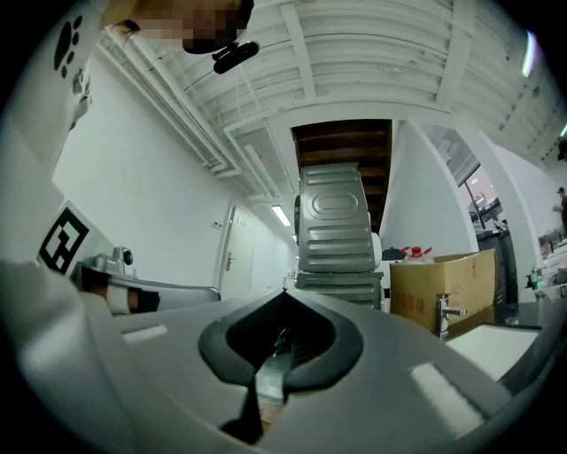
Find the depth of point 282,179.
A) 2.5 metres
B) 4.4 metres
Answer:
A) 2.5 metres
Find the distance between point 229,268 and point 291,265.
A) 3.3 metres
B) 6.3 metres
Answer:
A) 3.3 metres
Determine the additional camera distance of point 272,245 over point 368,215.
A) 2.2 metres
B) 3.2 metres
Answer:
B) 3.2 metres
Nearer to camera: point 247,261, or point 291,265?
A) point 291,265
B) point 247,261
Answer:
B) point 247,261
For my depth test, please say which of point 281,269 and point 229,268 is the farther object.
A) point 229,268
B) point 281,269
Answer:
B) point 281,269
